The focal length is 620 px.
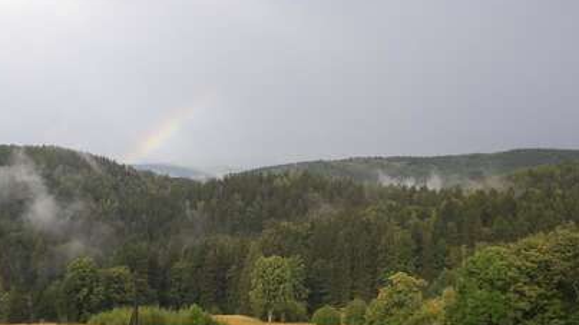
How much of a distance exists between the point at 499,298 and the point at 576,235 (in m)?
11.7

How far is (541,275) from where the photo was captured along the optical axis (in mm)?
56795

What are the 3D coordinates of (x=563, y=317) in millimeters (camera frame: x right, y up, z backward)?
(24747, -13948, -54326)

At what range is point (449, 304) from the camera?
225ft

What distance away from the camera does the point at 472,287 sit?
2307 inches

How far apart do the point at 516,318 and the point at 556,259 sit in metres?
6.94

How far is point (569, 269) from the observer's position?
56359 millimetres

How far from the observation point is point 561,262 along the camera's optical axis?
56.4 metres

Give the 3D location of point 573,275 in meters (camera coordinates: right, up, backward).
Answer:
(26.58, -10.57, -56.34)

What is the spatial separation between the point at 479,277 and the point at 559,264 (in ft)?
24.4

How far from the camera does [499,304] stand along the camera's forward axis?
54.9m

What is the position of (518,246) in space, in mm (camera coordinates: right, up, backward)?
(23271, -8598, -61832)

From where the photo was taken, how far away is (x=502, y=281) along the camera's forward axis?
184ft

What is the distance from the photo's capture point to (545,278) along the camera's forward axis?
56.8m

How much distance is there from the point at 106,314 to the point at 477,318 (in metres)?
36.5

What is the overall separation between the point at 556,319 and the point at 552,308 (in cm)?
113

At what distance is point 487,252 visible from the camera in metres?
59.4
